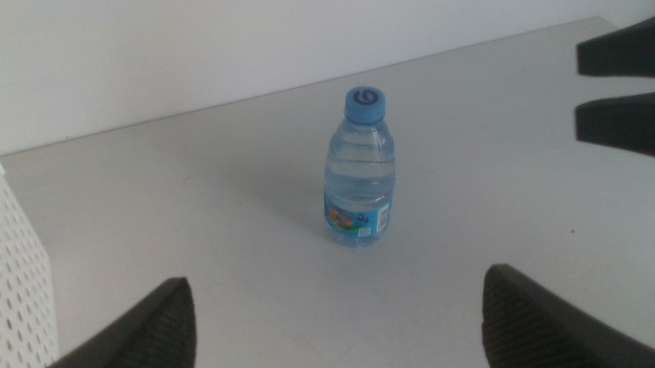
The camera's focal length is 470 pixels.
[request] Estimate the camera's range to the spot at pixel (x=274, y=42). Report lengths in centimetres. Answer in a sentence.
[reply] The spot at pixel (x=274, y=42) lies at roughly 58.5 centimeters from the camera.
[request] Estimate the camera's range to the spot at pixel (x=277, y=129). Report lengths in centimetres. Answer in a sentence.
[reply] The spot at pixel (x=277, y=129) lies at roughly 58.6 centimeters from the camera.
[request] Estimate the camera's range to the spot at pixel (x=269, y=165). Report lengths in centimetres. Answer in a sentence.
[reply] The spot at pixel (x=269, y=165) lies at roughly 54.2 centimeters from the camera.
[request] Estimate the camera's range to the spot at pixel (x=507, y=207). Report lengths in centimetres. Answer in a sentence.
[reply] The spot at pixel (x=507, y=207) lies at roughly 49.5 centimeters from the camera.
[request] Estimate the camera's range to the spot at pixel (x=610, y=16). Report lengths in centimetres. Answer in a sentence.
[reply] The spot at pixel (x=610, y=16) lies at roughly 79.5 centimeters from the camera.
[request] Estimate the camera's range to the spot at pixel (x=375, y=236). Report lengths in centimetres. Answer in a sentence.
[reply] The spot at pixel (x=375, y=236) lies at roughly 44.5 centimeters from the camera.
